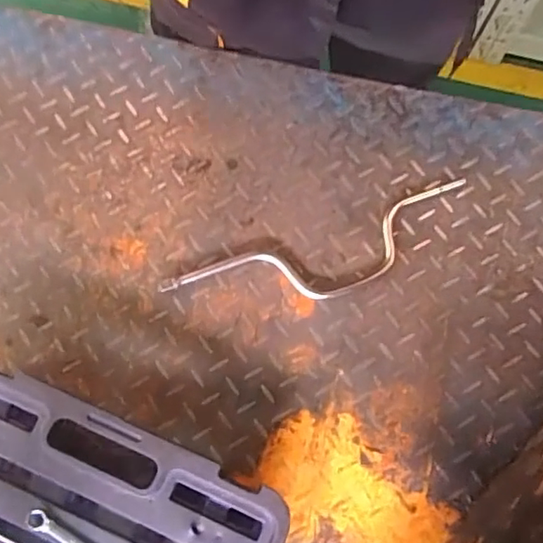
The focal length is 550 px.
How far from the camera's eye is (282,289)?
2.105 ft

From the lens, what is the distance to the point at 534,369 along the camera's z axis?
64.2 centimetres

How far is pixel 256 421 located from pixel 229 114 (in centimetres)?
38.0

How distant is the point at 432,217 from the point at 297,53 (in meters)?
0.254

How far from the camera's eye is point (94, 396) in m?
0.580

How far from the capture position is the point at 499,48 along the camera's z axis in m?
1.554

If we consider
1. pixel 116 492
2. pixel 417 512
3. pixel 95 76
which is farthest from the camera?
pixel 95 76

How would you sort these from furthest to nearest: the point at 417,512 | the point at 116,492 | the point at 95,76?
the point at 95,76
the point at 417,512
the point at 116,492

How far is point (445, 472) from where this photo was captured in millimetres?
590

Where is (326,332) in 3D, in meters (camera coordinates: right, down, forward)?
(0.061, 0.073, 0.631)

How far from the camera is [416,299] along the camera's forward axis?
656 mm

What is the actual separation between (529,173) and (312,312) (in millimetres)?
323

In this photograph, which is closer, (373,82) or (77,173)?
(77,173)

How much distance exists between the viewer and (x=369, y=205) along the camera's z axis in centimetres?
68.9

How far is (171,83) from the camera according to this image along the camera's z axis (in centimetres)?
71.8

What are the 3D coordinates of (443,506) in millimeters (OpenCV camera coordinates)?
(182, 253, 577)

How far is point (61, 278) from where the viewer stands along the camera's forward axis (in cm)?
62.4

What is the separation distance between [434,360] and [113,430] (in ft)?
1.190

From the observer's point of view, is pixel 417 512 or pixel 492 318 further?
pixel 492 318

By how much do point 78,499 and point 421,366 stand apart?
1.302ft

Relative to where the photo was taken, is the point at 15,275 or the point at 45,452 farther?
the point at 15,275

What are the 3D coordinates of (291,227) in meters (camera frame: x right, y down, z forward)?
(0.021, -0.048, 0.666)

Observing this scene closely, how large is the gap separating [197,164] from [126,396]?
0.294 metres
